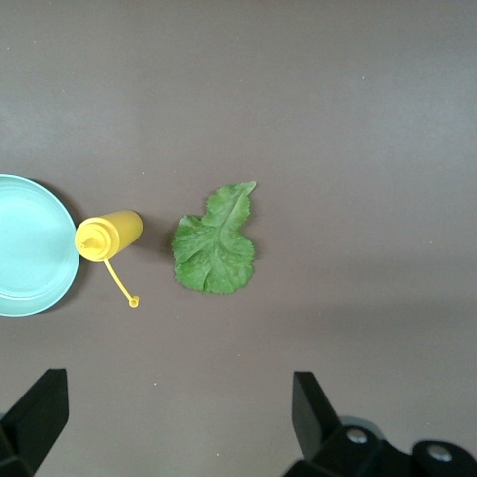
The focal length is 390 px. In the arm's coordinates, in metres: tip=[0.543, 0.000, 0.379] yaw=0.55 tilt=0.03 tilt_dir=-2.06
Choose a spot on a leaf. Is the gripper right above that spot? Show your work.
Leaf: pixel (214, 255)
Going straight down, the gripper lands at: (206, 247)
Offset right in the picture ≈ 0.010 m
Offset up in the picture ≈ -0.012 m
Picture right, in the arm's axes = (cos(yaw), sin(yaw)) = (cos(0.55), sin(0.55)) = (0.853, 0.523)
Picture up, in the arm's axes = (-sin(yaw), cos(yaw)) = (-0.523, 0.853)
Move = offset right × picture right + offset up × picture up = 0.010 × (0.853, 0.523) + (-0.012) × (-0.523, 0.853) = (0.015, -0.005) m
Goal = tip + move = (0.543, 0.000) + (0.015, -0.005) = (0.558, -0.005) m
Distance to move = √(0.015² + (-0.005)²) = 0.016 m
Lined up (within 0.02 m)? 0.016 < 0.02, so yes
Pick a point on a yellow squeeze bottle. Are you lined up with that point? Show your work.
Yellow squeeze bottle: pixel (103, 236)
Going straight down, the gripper lands at: (206, 247)
Offset right in the picture ≈ -0.100 m
Offset up in the picture ≈ 0.034 m
Picture right, in the arm's axes = (cos(yaw), sin(yaw)) = (cos(0.55), sin(0.55)) = (0.853, 0.523)
Picture up, in the arm's axes = (-sin(yaw), cos(yaw)) = (-0.523, 0.853)
Move = offset right × picture right + offset up × picture up = -0.100 × (0.853, 0.523) + 0.034 × (-0.523, 0.853) = (-0.103, -0.023) m
Goal = tip + move = (0.543, 0.000) + (-0.103, -0.023) = (0.440, -0.023) m
Distance to move = √((-0.103)² + (-0.023)²) = 0.106 m
Lined up (within 0.02 m)? 0.106 ≥ 0.02, so no
